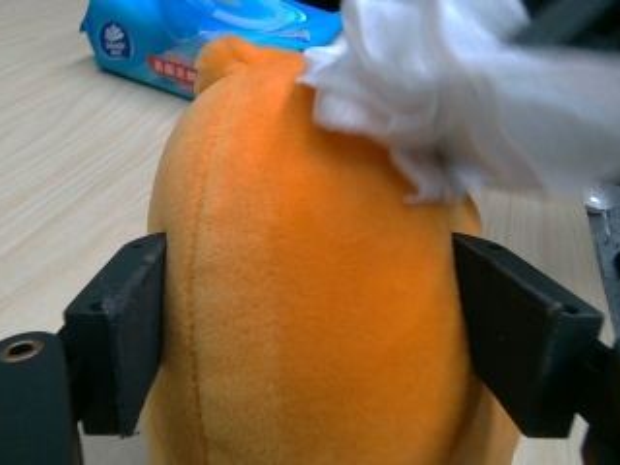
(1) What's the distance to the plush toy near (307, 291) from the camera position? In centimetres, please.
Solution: approx. 7.8 centimeters
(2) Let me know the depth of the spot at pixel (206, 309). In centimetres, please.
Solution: approx. 7.7 centimeters
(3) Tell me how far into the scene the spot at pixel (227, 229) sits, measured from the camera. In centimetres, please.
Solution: approx. 7.9 centimeters
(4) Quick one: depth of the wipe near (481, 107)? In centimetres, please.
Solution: approx. 8.1 centimeters
